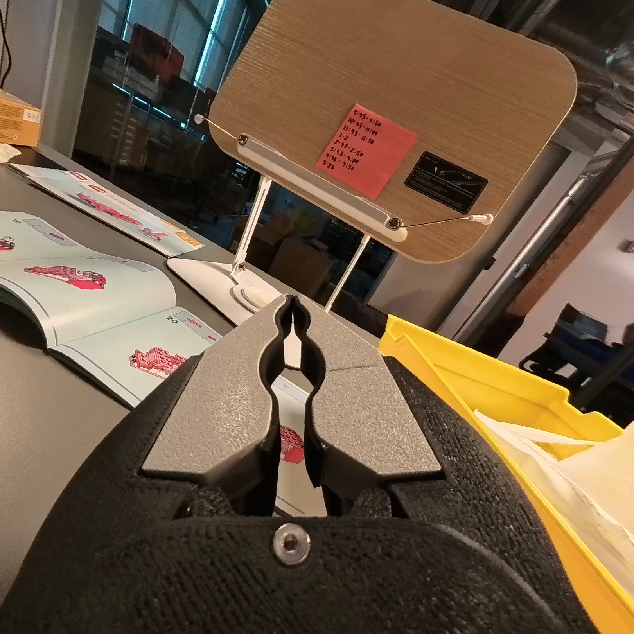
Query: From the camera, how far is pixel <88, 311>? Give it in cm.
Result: 20.7
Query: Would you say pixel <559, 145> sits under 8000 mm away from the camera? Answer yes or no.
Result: Yes
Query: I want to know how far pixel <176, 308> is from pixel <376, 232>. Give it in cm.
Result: 21.4
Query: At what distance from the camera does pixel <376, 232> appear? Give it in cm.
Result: 33.1
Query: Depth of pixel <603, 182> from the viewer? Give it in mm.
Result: 2379
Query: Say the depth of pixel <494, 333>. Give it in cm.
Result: 267.6
